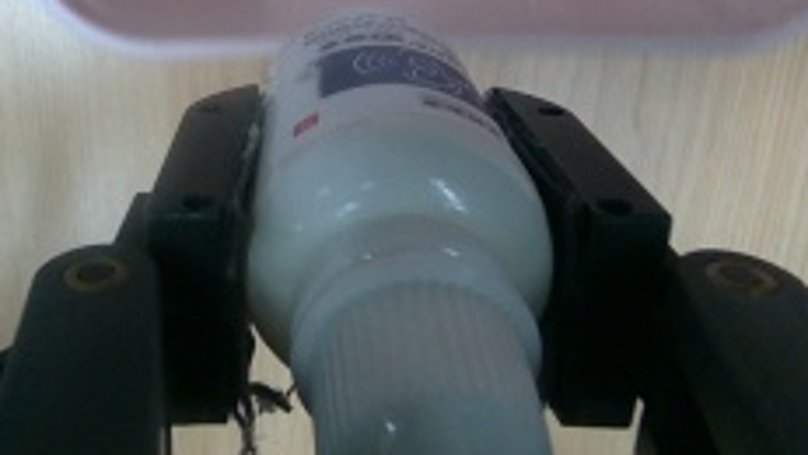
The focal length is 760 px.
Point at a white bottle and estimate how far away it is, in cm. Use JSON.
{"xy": [397, 267], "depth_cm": 6.6}
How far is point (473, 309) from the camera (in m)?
0.06
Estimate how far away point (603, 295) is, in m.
0.08
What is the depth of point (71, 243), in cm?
29.7
